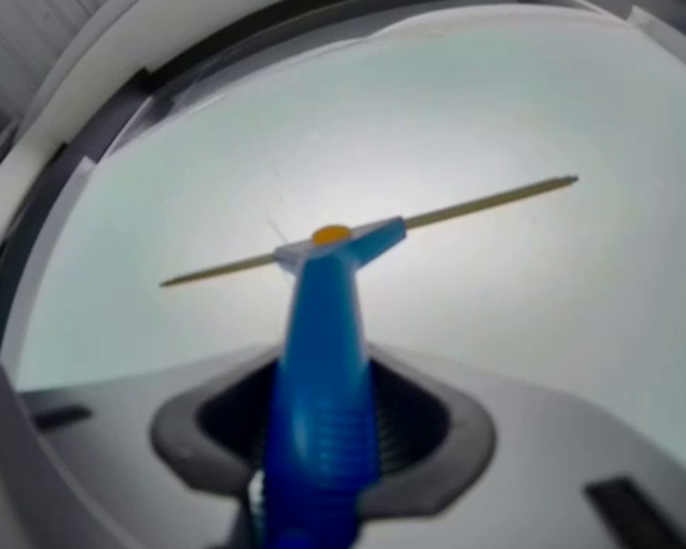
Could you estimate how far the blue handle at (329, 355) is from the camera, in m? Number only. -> 0.083
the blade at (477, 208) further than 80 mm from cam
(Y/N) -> Y
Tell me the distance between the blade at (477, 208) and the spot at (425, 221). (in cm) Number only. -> 4.1
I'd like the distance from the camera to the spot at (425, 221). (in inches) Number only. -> 6.6
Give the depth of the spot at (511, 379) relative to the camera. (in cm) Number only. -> 12.3
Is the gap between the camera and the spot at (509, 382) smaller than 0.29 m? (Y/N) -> Y
